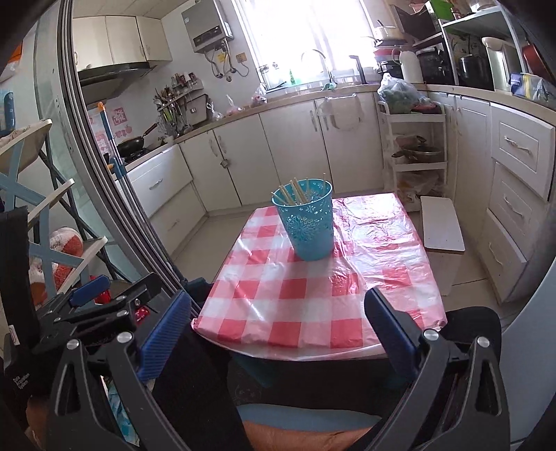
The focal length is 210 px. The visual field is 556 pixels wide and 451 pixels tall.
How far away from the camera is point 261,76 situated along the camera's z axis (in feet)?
4.942

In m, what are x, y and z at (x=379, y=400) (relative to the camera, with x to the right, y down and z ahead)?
(0.341, 0.564, 0.488)

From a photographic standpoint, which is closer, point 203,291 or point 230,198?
point 203,291

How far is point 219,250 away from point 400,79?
4.962 ft

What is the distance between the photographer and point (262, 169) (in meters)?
1.484

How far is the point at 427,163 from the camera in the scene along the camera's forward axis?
915 mm

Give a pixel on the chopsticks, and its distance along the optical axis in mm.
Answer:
(294,193), 504 mm

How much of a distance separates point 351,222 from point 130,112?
219.6 cm

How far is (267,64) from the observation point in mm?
1449

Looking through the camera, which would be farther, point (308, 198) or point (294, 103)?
point (294, 103)

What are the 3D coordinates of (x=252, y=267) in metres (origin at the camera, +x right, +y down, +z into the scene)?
(-0.065, 0.089, 0.533)

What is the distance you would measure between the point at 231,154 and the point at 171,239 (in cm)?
75.9

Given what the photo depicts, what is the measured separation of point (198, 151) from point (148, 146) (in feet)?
2.305

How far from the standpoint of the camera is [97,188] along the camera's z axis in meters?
0.407

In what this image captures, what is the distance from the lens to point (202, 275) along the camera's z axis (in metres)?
1.257

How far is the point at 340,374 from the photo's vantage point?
616mm

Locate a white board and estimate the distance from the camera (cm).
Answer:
(441,226), 64.8 cm

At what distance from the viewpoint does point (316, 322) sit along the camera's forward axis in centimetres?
35.7

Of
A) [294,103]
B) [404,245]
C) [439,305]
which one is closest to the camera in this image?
[439,305]
